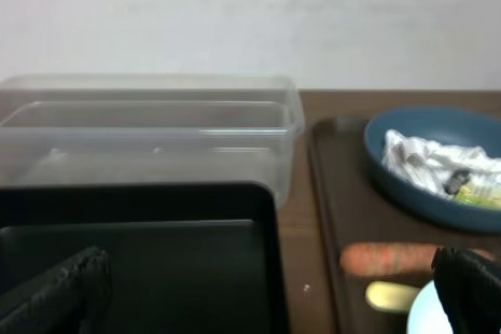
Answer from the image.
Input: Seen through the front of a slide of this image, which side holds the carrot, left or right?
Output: right
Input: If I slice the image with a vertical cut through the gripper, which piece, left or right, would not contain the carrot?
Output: left
